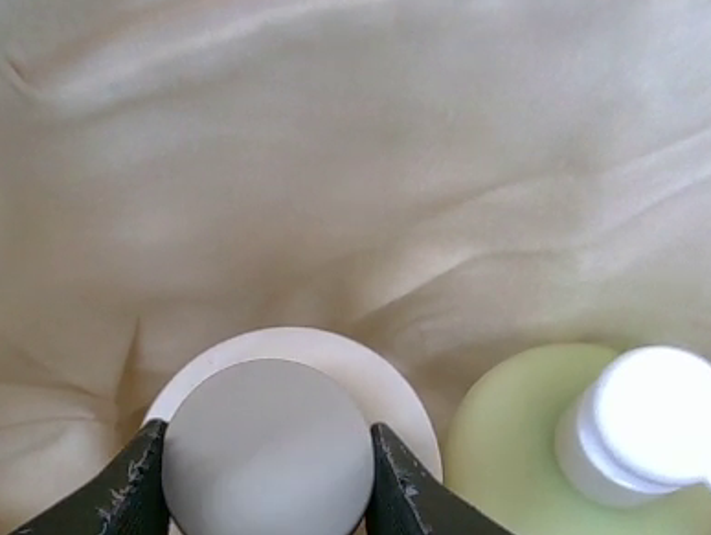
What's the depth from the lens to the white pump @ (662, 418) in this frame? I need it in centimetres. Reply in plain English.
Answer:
Its depth is about 15.0 cm.
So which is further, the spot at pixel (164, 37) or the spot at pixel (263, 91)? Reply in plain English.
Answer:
The spot at pixel (263, 91) is deeper.
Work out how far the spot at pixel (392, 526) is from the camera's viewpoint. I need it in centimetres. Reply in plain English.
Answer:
I'd say 10.4 cm.
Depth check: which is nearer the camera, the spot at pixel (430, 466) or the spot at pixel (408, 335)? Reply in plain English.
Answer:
The spot at pixel (430, 466).
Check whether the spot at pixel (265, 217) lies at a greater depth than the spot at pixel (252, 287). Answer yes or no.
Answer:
no
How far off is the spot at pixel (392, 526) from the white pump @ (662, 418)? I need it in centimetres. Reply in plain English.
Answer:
It comes to 7.4 cm.
